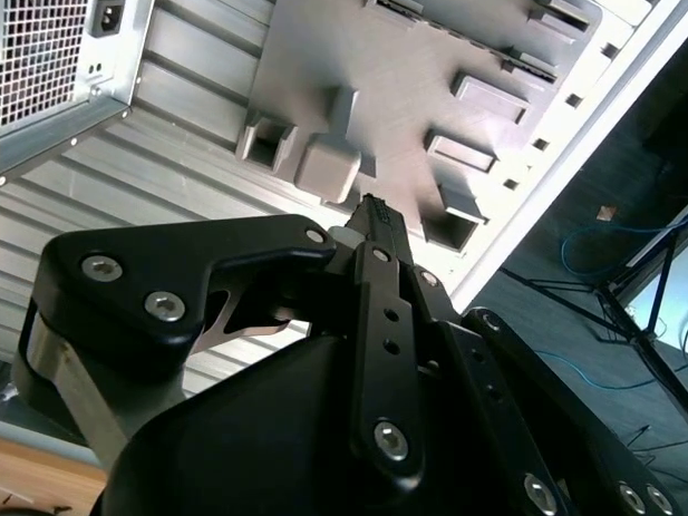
From where this photo was taken, how far away is the surface at (488, 18)? (in cm) Number only. 30.5
depth from camera for the surface at (146, 401)
(in cm) Number only. 7.3
is the surface at (420, 142) more distant from the lens than the surface at (108, 313)
True or false? true
So how far away from us is the surface at (597, 220) in this picture? (in cm) Number only. 130.7
Which of the surface at (602, 204) and the surface at (19, 236) is at the greater distance from the camera? surface at (602, 204)
How much is the distance from the surface at (108, 313) to the surface at (597, 220)? (in cm) Number only. 147.5
